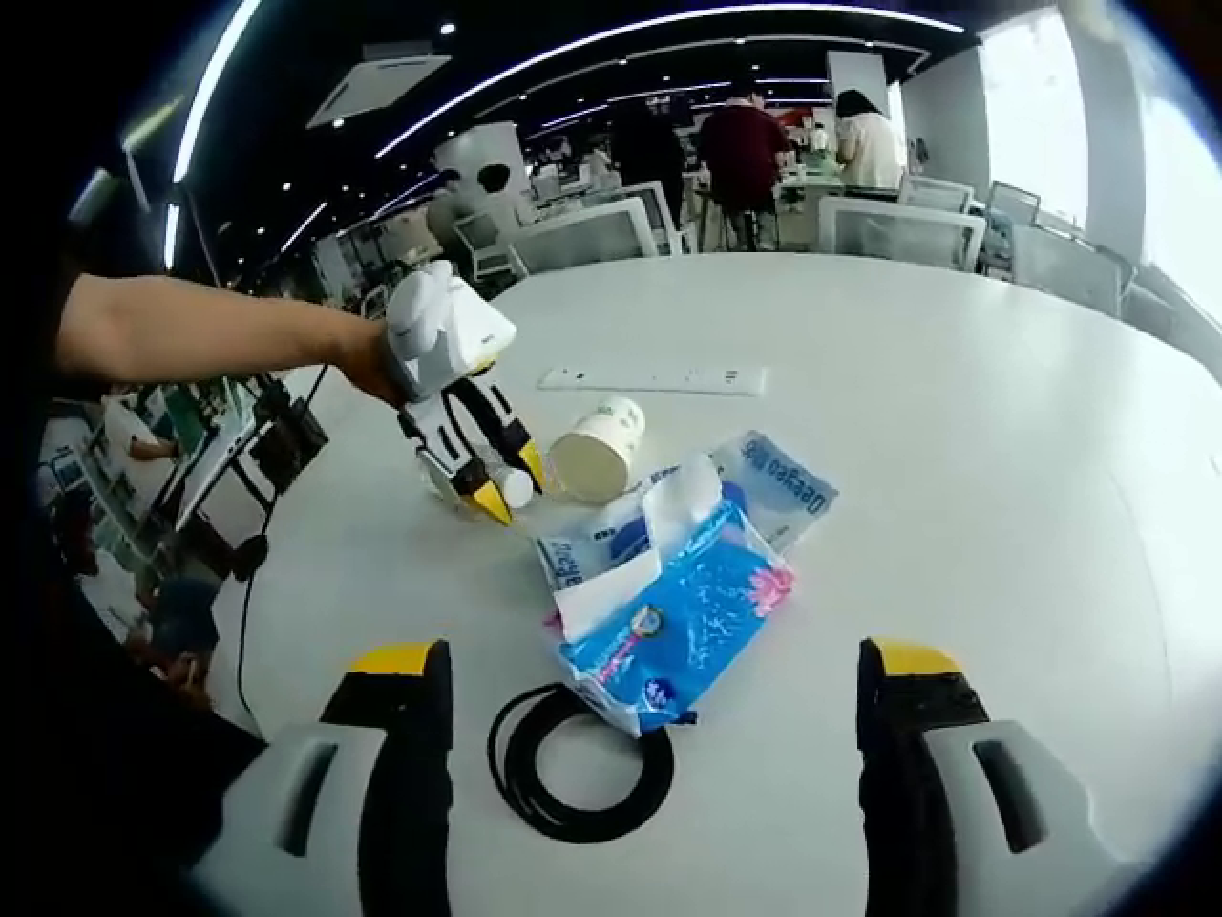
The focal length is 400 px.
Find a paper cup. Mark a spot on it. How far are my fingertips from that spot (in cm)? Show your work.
Where the fingertips would meet: at (679, 628), depth ≈ 12.8 cm
Paper cup: at (592, 457), depth ≈ 33.3 cm
Ahead = object depth − fingertip depth = 33.3 − 12.8 = 20.5 cm
Right of the fingertips ≈ -5.5 cm
Down from the fingertips ≈ -6.0 cm
Distance = √(ahead² + right² + down²) = √(20.5² + (-5.5)² + (-6.0)²) = 22.1 cm
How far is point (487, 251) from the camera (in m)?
2.827
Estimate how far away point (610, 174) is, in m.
3.171
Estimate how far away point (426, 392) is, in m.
0.222
